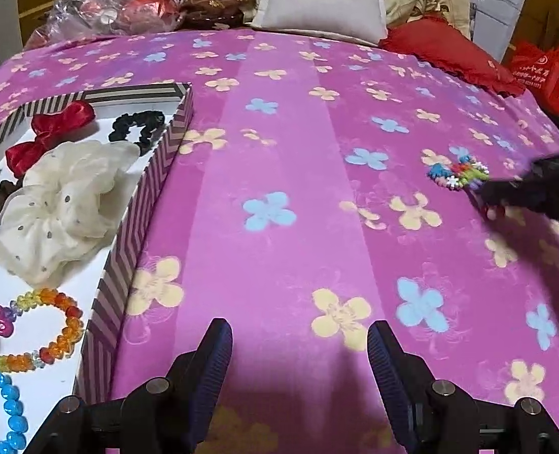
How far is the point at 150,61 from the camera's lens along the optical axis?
431mm

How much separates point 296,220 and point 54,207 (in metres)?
0.162

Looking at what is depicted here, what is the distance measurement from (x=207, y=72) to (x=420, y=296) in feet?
1.279

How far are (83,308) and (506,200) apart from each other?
0.323 m

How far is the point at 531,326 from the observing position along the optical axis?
0.168 meters

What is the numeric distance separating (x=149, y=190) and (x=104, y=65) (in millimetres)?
422

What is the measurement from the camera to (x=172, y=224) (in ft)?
0.658

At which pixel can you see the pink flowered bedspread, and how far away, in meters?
(303, 236), 0.204 meters

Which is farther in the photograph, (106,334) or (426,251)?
(426,251)

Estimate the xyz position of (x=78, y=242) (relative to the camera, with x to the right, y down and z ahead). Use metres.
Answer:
(-0.119, 0.007, 0.158)

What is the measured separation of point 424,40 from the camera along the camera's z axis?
0.684 m

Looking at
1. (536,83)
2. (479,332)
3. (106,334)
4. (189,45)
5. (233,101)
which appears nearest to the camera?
(106,334)

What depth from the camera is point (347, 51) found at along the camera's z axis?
22.16 inches

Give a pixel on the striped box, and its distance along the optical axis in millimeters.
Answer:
[150, 176], 188 millimeters

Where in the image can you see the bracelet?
(457, 175)

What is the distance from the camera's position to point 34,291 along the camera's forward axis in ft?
0.480

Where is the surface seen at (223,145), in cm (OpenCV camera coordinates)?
(-5.0, -7.3, 26.9)

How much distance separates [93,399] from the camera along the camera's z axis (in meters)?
0.102

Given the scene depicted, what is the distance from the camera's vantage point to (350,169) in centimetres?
26.3

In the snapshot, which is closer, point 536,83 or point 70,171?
point 70,171
